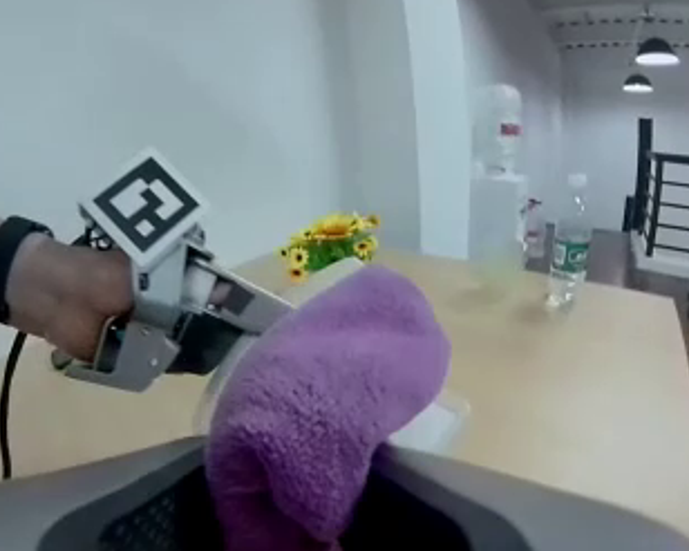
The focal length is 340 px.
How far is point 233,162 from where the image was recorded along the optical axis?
2.928 ft

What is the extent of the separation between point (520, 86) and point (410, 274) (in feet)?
11.845

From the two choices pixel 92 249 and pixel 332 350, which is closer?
pixel 332 350

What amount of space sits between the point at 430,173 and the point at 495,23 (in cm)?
256.3

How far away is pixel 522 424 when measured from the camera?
13.77 inches

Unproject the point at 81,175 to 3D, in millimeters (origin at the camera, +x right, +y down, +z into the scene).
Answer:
(-571, -225, 594)

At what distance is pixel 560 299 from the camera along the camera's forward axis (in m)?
0.590

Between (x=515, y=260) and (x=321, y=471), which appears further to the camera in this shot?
(x=515, y=260)

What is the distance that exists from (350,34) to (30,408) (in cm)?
145.0

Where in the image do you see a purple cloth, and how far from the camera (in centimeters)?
(303, 451), 7.9 centimeters

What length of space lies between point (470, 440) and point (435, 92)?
4.097ft

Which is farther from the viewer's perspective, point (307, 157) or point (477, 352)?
point (307, 157)

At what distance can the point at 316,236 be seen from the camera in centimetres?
59.6

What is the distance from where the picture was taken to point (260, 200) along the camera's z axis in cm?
98.8

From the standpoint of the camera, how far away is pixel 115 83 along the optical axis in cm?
60.7

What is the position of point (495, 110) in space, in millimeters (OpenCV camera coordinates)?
(790, -833, 1605)

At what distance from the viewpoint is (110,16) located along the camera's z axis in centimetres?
55.4

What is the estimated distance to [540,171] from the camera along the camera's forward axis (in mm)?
4031
